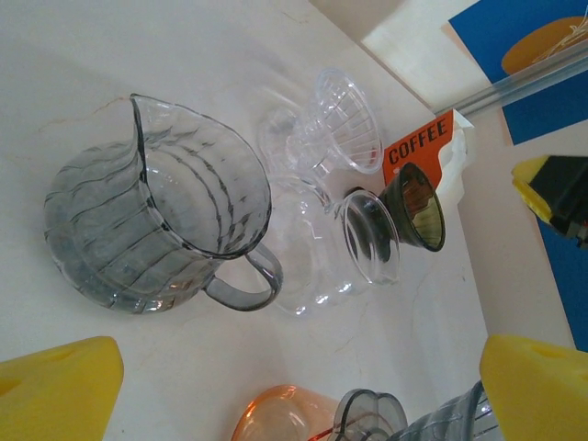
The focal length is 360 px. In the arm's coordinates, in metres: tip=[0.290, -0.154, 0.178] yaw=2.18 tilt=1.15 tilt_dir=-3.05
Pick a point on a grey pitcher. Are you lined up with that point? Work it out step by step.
Grey pitcher: pixel (156, 229)
Going straight down, the gripper lands at: (78, 378)
Error right in the image: about -0.010 m, ignoring height (the point only appears right of the landing spot because of the viewpoint)
Error up in the image: about 0.057 m
Image right, in the arm's axes = (cos(yaw), sin(yaw)) = (cos(2.18), sin(2.18)) = (-0.572, 0.820)
Image up, in the arm's axes = (-sin(yaw), cos(yaw)) = (-0.820, -0.572)
Move = error right * image right + error up * image up = -0.010 * (-0.572, 0.820) + 0.057 * (-0.820, -0.572) = (-0.041, -0.041) m
Goal = tip + move = (0.290, -0.154) + (-0.041, -0.041) = (0.249, -0.195) m
Distance to move = sqrt((-0.041)^2 + (-0.041)^2) = 0.058 m
Lined up (within 0.02 m)? 0.058 >= 0.02, so no
